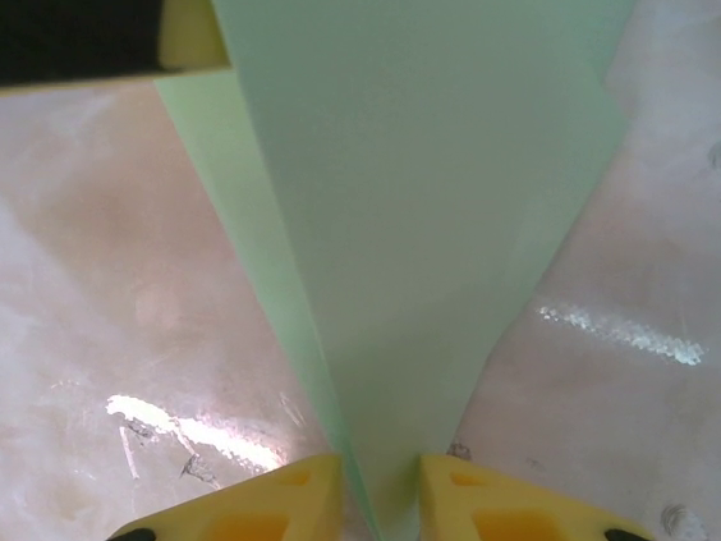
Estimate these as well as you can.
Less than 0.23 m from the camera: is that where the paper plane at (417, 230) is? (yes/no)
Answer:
Yes.
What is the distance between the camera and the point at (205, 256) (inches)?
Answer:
4.2 in.
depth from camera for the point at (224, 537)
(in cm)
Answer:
7.0 cm.
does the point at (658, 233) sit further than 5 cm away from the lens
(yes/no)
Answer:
Yes.
